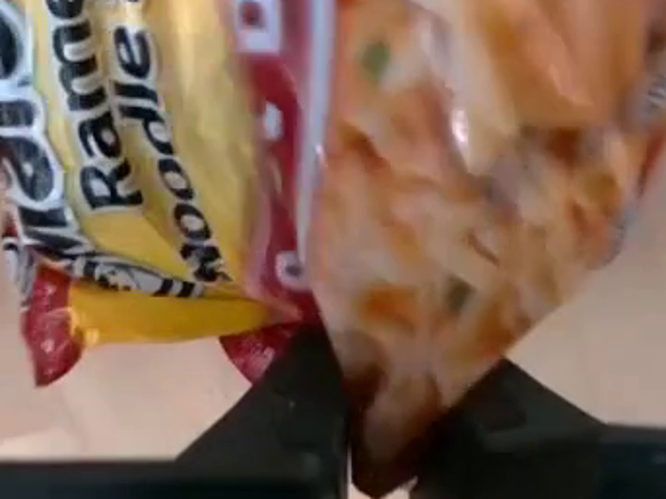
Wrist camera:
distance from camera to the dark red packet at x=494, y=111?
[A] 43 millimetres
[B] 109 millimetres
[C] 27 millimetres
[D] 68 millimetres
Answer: D
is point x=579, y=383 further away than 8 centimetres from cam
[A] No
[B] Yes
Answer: B
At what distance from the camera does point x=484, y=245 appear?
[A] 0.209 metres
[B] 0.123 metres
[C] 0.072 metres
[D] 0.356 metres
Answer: C
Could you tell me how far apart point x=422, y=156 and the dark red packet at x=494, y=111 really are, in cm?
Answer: 0.9 centimetres.
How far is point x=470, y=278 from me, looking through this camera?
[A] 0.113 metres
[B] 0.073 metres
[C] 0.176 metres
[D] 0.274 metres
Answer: B
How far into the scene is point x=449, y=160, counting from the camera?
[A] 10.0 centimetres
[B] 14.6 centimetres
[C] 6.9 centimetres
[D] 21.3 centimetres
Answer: C
